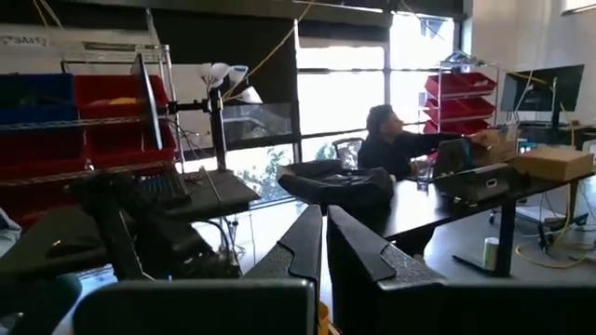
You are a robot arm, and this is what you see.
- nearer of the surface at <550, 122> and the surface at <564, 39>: The surface at <550, 122>
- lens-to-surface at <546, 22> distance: 13 ft
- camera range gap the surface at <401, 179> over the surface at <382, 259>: 5 ft
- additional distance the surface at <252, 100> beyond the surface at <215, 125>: 3 ft
